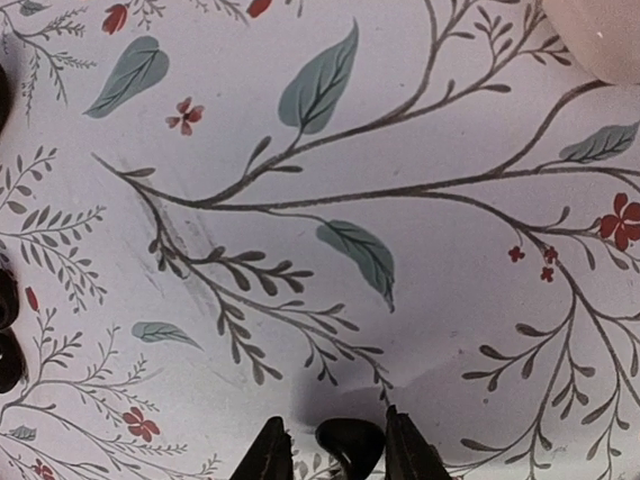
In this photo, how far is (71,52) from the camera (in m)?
0.104

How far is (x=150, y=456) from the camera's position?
11.4 cm

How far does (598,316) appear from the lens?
0.085 meters

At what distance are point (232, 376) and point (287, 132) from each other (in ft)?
0.227

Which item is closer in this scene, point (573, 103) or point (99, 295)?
point (573, 103)

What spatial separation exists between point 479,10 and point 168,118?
9.1 cm

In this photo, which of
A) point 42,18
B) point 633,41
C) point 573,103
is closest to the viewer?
point 633,41

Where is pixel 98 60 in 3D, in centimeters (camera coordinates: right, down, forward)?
(-7.3, -5.9, 10.2)

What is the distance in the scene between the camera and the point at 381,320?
95mm

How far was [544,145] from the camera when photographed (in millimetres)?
84

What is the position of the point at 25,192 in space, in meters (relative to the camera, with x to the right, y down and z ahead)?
(-0.109, -0.017, 0.112)

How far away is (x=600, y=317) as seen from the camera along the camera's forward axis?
0.279 ft

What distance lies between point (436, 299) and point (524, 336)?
0.027 meters

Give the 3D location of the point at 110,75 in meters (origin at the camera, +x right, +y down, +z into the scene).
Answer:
(-0.067, -0.052, 0.102)

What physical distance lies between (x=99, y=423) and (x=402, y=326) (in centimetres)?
11.5

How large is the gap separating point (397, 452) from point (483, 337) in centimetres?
3.6

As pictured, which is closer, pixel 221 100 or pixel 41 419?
pixel 221 100

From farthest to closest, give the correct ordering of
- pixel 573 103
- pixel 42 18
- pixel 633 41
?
pixel 42 18
pixel 573 103
pixel 633 41

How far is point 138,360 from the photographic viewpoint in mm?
109

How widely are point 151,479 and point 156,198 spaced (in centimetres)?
10.3

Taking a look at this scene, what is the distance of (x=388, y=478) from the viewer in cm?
9.7

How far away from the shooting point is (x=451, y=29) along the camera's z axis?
0.279 feet

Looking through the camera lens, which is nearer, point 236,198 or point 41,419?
point 236,198
